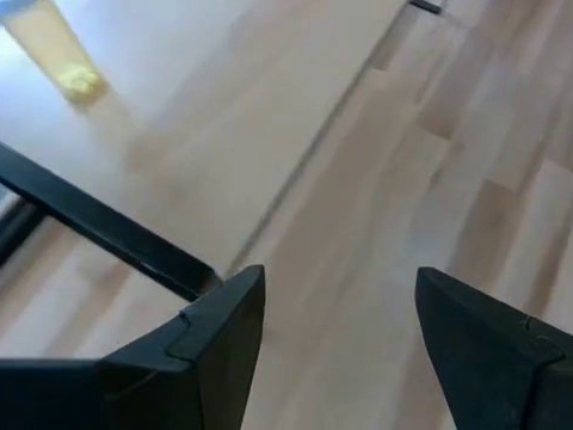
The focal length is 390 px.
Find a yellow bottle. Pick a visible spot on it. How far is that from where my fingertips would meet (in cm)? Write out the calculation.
Where the fingertips would meet: pixel (348, 285), depth ≈ 11.0 cm
Yellow bottle: pixel (32, 19), depth ≈ 16.2 cm
Ahead = object depth − fingertip depth = 16.2 − 11.0 = 5.2 cm
Right of the fingertips ≈ -12.9 cm
Down from the fingertips ≈ -10.3 cm
Straight-line distance = √(ahead² + right² + down²) = √(5.2² + (-12.9)² + (-10.3)²) = 17.3 cm
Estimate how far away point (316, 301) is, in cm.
31.9
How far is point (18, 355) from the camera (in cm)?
29.4
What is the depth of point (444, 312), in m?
0.087
